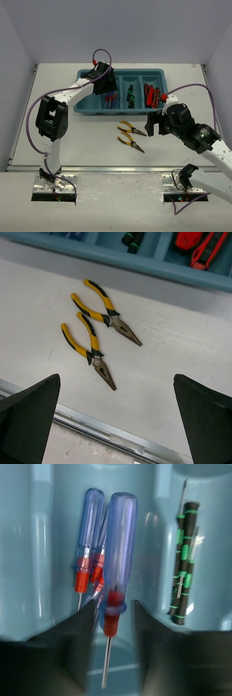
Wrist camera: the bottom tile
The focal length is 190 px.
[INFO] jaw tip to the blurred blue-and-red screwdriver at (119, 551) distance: 4.6 centimetres.
